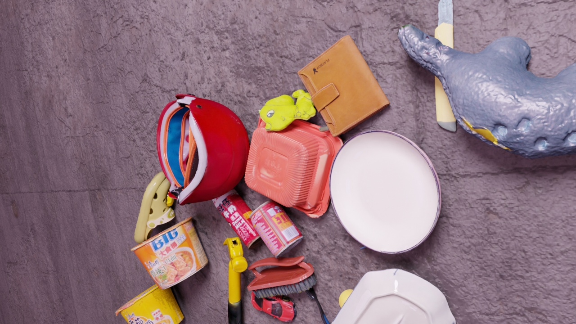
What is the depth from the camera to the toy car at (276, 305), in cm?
84.7
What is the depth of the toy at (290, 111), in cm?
71.3
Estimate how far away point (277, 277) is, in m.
0.766
